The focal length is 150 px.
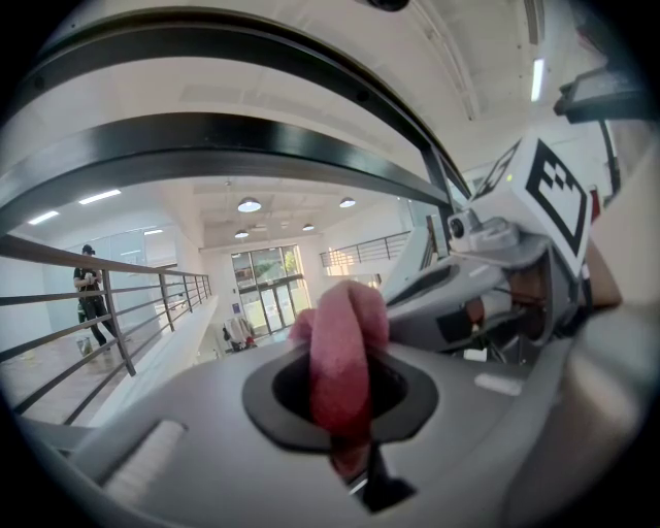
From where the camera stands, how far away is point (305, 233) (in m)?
7.727

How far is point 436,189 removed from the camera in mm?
289

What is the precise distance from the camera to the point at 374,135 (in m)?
3.181

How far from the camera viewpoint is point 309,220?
7.702 m

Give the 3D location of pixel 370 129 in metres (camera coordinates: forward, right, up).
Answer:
(2.974, 0.901, 3.013)

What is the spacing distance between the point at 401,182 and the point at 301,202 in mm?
6560

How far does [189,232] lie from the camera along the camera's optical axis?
3309mm

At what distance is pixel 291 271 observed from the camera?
787.2cm

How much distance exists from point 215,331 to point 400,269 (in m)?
7.182

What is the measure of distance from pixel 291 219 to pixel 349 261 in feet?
11.269

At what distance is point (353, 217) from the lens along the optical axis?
21.649 feet

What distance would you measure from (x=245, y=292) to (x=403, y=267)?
21.536 ft

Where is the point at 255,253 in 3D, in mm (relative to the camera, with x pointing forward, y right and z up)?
(6985, -3694, 211)

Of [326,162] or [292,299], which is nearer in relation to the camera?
[326,162]

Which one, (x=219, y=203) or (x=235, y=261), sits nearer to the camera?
(x=219, y=203)

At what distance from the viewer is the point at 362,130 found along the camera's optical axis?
117.70 inches

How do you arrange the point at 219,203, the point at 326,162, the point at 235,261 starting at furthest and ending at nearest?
the point at 235,261
the point at 219,203
the point at 326,162
